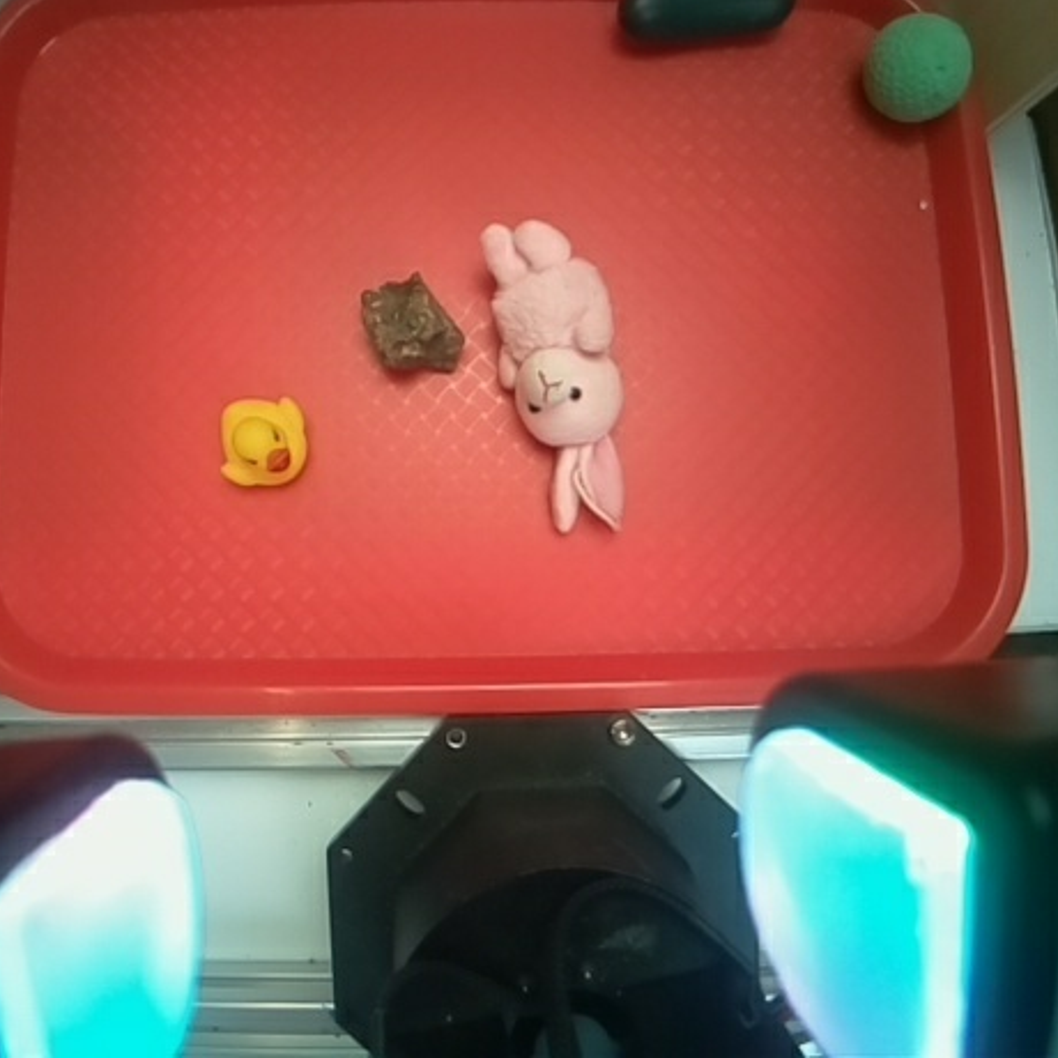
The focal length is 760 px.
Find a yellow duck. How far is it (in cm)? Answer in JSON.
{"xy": [267, 442], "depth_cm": 27.5}
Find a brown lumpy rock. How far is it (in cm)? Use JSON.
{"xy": [415, 325], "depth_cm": 26.9}
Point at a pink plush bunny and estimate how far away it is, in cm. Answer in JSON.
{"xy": [557, 364], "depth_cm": 26.4}
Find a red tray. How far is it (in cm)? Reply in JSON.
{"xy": [125, 139], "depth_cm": 29.5}
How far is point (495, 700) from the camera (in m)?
0.269
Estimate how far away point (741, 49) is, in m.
0.308
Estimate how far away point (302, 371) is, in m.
0.290
